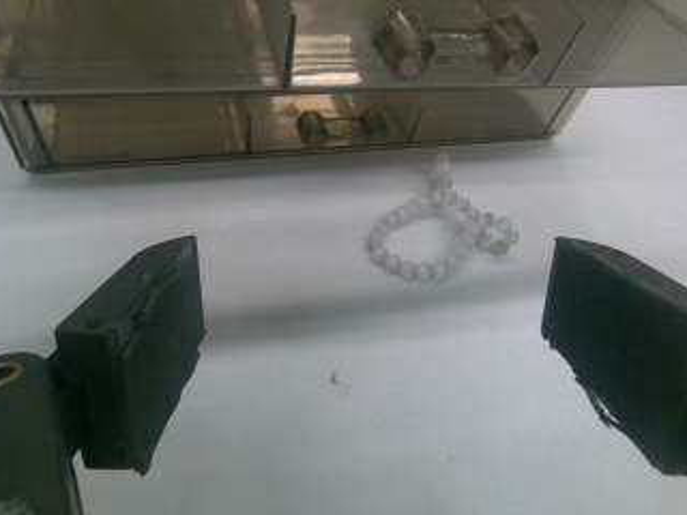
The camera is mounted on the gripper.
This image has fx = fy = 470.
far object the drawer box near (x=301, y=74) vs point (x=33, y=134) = point (x=33, y=134)
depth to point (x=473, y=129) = 21.5 centimetres
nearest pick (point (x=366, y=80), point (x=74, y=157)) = point (x=366, y=80)
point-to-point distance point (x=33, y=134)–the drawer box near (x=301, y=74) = 10.8 centimetres
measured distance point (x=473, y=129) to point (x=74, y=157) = 16.7 centimetres
